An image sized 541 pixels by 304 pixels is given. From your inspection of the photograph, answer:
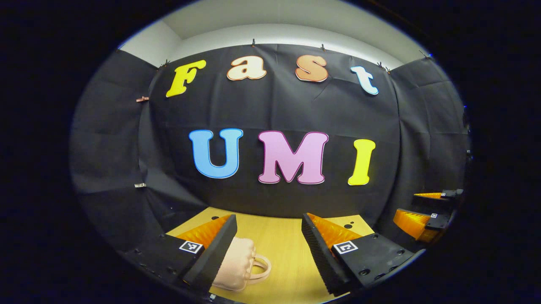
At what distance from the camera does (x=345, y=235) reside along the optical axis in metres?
0.079

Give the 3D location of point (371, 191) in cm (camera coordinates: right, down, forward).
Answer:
(65.2, 27.2, 70.7)

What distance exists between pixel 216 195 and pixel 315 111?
82.4 cm

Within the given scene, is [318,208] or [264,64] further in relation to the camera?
[318,208]

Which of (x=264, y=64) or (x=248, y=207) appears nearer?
(x=264, y=64)

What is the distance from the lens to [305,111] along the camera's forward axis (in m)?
0.660

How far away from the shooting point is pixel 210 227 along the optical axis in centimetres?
9.9

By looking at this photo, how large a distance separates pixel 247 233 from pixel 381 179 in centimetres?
92.6

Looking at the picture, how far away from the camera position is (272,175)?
0.724m

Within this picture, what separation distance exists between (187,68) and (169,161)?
31.27 inches

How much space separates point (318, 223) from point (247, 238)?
688mm

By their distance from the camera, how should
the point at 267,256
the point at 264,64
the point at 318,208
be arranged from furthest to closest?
the point at 318,208 > the point at 264,64 > the point at 267,256

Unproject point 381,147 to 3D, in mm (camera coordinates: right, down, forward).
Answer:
(676, -50, 654)

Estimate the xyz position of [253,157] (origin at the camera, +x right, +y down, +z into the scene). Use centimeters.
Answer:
(-10.6, 1.3, 71.6)

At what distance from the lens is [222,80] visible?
2.156 feet

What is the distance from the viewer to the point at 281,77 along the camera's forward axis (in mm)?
645

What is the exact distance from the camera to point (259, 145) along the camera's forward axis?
702 mm

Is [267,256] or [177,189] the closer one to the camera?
[267,256]

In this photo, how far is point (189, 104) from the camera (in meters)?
0.680

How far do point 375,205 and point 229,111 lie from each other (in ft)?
3.916

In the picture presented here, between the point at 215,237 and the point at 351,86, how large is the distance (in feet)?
2.983

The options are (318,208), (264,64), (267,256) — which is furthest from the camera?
(318,208)

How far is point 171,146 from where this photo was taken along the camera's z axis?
0.737 m
